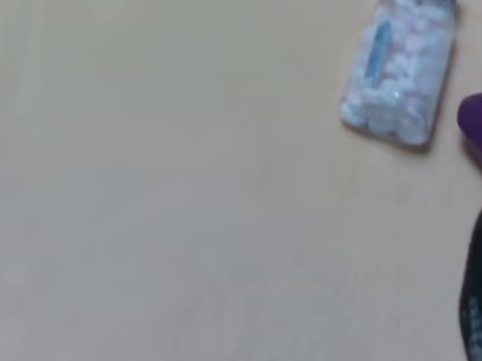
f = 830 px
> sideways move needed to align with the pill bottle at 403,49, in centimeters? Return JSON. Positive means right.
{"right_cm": 10.8}
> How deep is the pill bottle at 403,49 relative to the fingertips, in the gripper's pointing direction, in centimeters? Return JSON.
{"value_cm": 25.4}
